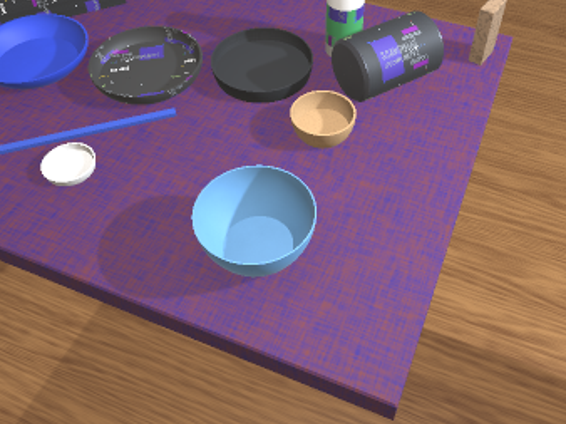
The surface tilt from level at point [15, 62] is 0°.
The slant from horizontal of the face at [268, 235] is 0°.
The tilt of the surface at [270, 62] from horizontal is 0°.
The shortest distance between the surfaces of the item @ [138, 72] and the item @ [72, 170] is 7 cm.
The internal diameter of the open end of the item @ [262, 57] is 12 cm.
